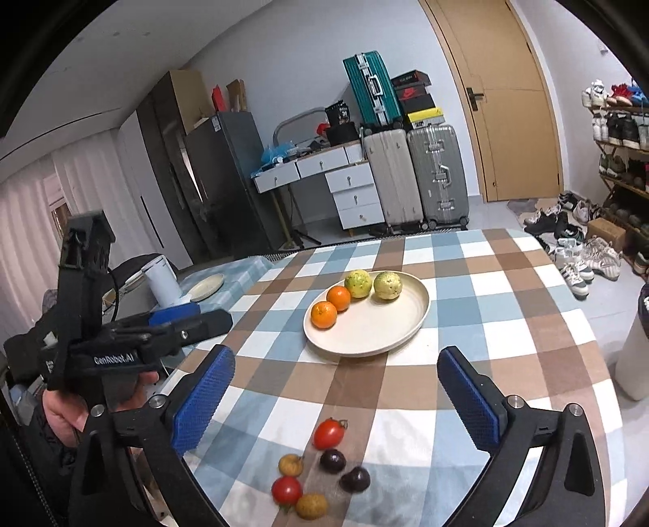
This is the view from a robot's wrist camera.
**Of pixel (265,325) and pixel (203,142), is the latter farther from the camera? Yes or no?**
Yes.

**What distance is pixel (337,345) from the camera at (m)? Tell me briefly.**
About 0.362 m.

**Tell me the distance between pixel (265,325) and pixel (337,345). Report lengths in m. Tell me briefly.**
Straight line: 0.178 m.

